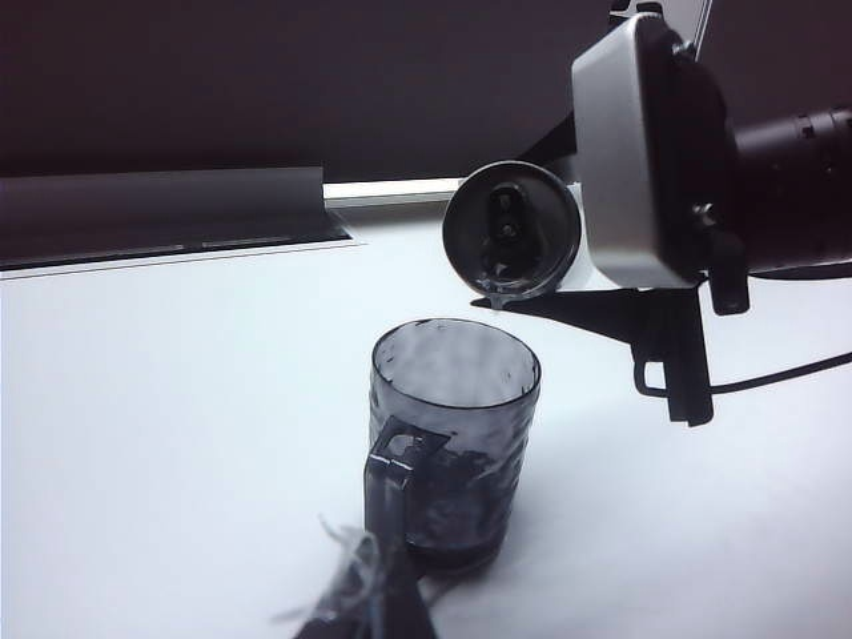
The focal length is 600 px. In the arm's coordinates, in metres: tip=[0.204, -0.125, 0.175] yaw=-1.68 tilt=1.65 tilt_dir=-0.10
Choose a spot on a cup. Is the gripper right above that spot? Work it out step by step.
Cup: at (453, 441)
Where the gripper would land: below the image
Gap right in the image ≈ 0.016 m
Gap up in the image ≈ 0.132 m
Image right, in the arm's axes = (cos(yaw), sin(yaw)) = (cos(-1.68), sin(-1.68)) = (-0.109, -0.994)
Image up, in the arm's axes = (-sin(yaw), cos(yaw)) = (0.994, -0.109)
Move = gap right × image right + gap up × image up = 0.016 × (-0.109, -0.994) + 0.132 × (0.994, -0.109) = (0.129, -0.030) m
Goal = tip + move = (0.204, -0.125) + (0.129, -0.030) = (0.333, -0.155) m
Distance to move = √(0.129² + (-0.030)²) = 0.132 m
Lined up (within 0.02 m)? 0.132 ≥ 0.02, so no
